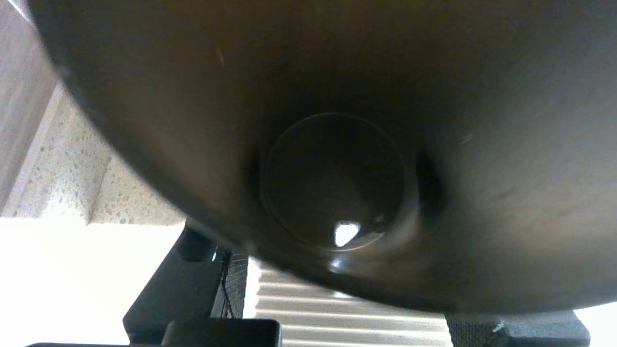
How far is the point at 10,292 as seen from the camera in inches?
6.26

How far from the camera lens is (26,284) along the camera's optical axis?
0.540 ft

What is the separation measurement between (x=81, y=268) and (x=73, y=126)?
8.7 centimetres

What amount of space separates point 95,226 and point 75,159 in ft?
0.144

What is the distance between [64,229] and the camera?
0.189m

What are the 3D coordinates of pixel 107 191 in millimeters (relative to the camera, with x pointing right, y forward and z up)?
(-133, 220, -12)

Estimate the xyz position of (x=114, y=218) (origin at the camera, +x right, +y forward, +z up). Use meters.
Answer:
(-0.125, 0.215, -0.029)

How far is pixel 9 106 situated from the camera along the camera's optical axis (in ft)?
0.557

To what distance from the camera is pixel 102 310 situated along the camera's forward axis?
0.192 metres

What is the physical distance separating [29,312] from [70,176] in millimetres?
75

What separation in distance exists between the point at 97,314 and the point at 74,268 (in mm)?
30

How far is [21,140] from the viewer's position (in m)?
0.176

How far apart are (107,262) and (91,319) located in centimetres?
3.3

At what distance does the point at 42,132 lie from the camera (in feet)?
0.613

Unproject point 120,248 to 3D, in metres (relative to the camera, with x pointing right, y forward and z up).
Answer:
(-0.118, 0.208, -0.047)

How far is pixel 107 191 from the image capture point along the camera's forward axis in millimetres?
220

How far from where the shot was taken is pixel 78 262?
19.8 centimetres
